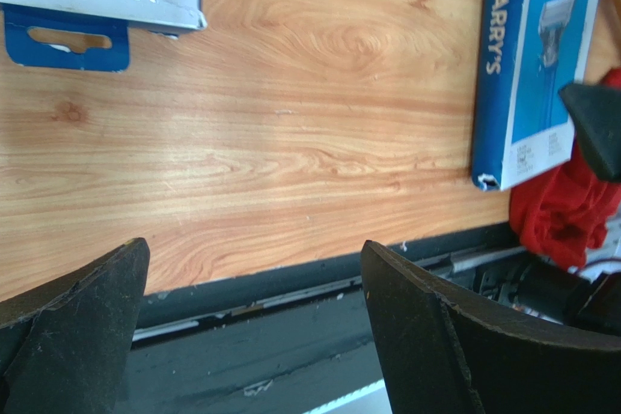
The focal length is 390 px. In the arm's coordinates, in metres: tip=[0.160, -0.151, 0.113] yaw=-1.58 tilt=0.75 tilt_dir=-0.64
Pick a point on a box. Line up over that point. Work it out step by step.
Box: pixel (538, 12)
Going straight down, the gripper lands at: (170, 186)
Gap right in the picture ≈ 0.300 m
Gap up in the picture ≈ 0.122 m
Picture right, in the arm's axes = (cos(yaw), sin(yaw)) = (cos(-1.58), sin(-1.58)) = (-0.009, -1.000)
Picture up, in the arm's axes = (-sin(yaw), cos(yaw)) = (1.000, -0.009)
Move = gap right · picture right + gap up · picture up = 0.300 · (-0.009, -1.000) + 0.122 · (1.000, -0.009) = (0.119, -0.301) m
Target = tip + move = (0.160, -0.151) + (0.119, -0.301) = (0.279, -0.452) m
Length of the move = √(0.119² + (-0.301)²) = 0.324 m
Lined up before the move (within 0.02 m)? 0.324 ≥ 0.02, so no
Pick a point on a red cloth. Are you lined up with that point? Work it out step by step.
Red cloth: pixel (565, 202)
Going straight down, the gripper lands at: (170, 186)
Gap right in the picture ≈ 0.429 m
Gap up in the picture ≈ -0.057 m
Picture right, in the arm's axes = (cos(yaw), sin(yaw)) = (cos(-1.58), sin(-1.58)) = (-0.009, -1.000)
Picture up, in the arm's axes = (-sin(yaw), cos(yaw)) = (1.000, -0.009)
Move = gap right · picture right + gap up · picture up = 0.429 · (-0.009, -1.000) + (-0.057) · (1.000, -0.009) = (-0.061, -0.428) m
Target = tip + move = (0.160, -0.151) + (-0.061, -0.428) = (0.099, -0.579) m
Length of the move = √((-0.061)² + (-0.428)²) = 0.432 m
Lined up (within 0.02 m)? 0.432 ≥ 0.02, so no
